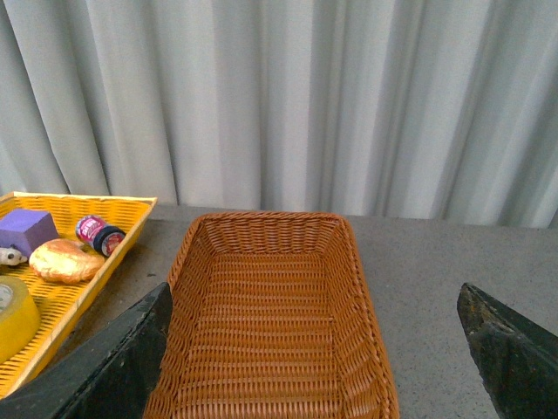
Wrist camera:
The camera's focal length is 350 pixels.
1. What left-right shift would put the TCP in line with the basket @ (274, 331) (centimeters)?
1.5 centimeters left
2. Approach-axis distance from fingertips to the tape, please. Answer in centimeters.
21.0 centimeters
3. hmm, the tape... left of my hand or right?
left
